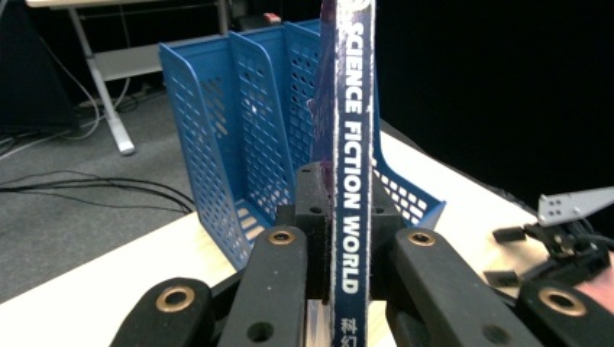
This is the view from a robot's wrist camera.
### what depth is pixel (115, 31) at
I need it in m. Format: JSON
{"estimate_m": 1.54}

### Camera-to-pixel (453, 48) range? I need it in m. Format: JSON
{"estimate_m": 1.21}

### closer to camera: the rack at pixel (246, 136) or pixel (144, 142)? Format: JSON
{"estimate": "rack at pixel (246, 136)"}

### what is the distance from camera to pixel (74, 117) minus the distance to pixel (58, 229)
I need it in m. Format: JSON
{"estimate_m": 0.25}

